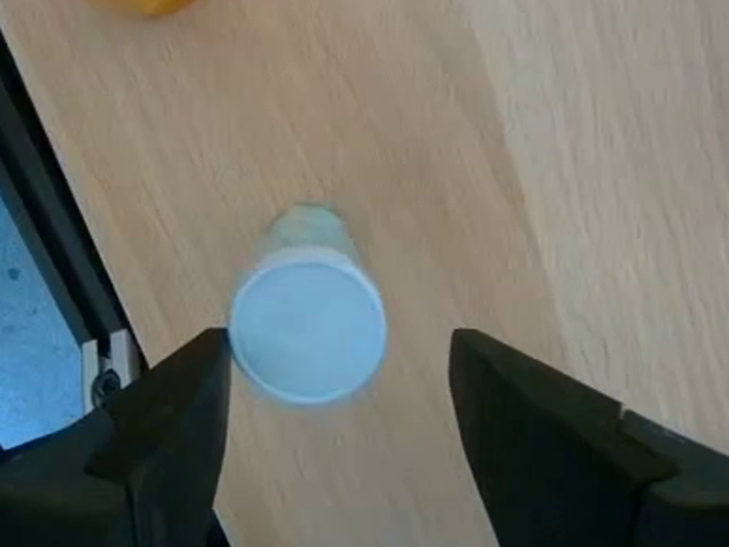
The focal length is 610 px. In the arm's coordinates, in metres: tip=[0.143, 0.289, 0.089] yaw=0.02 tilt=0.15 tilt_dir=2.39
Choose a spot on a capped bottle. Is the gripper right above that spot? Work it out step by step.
Capped bottle: at (309, 326)
Going straight down, the gripper lands at: (353, 348)
Gap right in the picture ≈ -0.008 m
Gap up in the picture ≈ 0.007 m
Picture right, in the arm's axes = (cos(yaw), sin(yaw)) = (cos(0.02), sin(0.02)) = (1.000, 0.020)
Picture up, in the arm's axes = (-sin(yaw), cos(yaw)) = (-0.020, 1.000)
Move = gap right · picture right + gap up · picture up = -0.008 · (1.000, 0.020) + 0.007 · (-0.020, 1.000) = (-0.008, 0.007) m
Target = tip + move = (0.143, 0.289) + (-0.008, 0.007) = (0.135, 0.296) m
Distance to move = √((-0.008)² + 0.007²) = 0.011 m
Lined up (within 0.02 m)? 0.011 < 0.02, so yes
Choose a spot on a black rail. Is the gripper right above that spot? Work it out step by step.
Black rail: at (14, 132)
Going straight down, the gripper lands at: (353, 348)
Gap right in the picture ≈ -0.105 m
Gap up in the picture ≈ 0.031 m
Picture right, in the arm's axes = (cos(yaw), sin(yaw)) = (cos(0.02), sin(0.02)) = (1.000, 0.020)
Picture up, in the arm's axes = (-sin(yaw), cos(yaw)) = (-0.020, 1.000)
Move = gap right · picture right + gap up · picture up = -0.105 · (1.000, 0.020) + 0.031 · (-0.020, 1.000) = (-0.106, 0.029) m
Target = tip + move = (0.143, 0.289) + (-0.106, 0.029) = (0.037, 0.318) m
Distance to move = √((-0.106)² + 0.029²) = 0.110 m
Lined up (within 0.02 m)? 0.110 ≥ 0.02, so no
